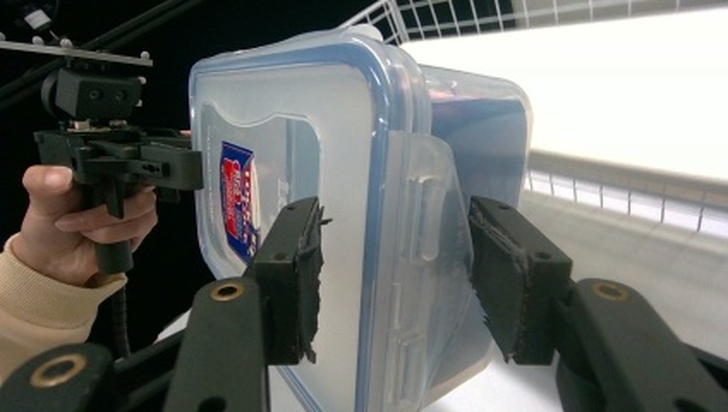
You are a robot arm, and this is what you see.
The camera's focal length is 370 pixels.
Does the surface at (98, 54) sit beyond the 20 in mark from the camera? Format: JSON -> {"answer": false}
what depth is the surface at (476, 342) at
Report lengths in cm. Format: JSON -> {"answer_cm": 11.6}
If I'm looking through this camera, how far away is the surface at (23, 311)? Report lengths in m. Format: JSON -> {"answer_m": 0.291}
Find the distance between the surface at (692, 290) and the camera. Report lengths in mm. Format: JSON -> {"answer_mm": 292}
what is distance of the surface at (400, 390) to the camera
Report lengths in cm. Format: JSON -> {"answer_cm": 9.4}
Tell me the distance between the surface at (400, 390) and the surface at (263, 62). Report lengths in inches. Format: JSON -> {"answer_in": 5.1}
